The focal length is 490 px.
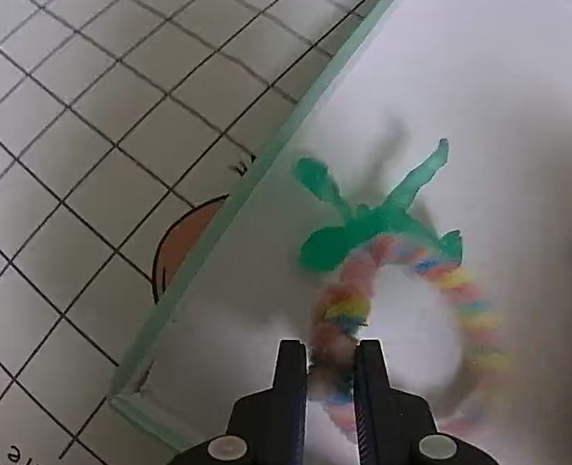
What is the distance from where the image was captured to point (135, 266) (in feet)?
0.524

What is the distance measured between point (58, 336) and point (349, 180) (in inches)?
4.53

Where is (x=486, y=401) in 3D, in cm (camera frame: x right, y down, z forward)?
(6.8, 5.9, 15.0)

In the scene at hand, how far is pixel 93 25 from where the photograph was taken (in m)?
0.190

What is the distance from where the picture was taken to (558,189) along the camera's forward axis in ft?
0.590

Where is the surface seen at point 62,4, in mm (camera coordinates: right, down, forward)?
(-107, -106, 193)

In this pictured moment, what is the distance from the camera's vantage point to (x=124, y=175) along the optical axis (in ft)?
0.556

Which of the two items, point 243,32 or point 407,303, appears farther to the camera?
point 243,32

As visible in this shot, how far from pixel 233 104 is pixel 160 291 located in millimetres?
76

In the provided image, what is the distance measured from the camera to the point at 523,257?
16.8 centimetres

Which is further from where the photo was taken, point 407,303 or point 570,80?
point 570,80

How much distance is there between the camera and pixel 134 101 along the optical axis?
180mm

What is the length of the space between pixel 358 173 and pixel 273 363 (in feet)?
0.238

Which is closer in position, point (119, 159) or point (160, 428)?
point (160, 428)

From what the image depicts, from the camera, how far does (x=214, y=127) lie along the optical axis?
0.179 m

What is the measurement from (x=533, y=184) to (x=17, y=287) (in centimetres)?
20.2

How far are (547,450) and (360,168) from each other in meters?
0.126

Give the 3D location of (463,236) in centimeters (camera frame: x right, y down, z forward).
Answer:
(6.4, 0.2, 16.8)

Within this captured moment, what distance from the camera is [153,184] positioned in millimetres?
169

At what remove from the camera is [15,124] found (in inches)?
6.78

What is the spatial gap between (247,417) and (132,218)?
96 millimetres
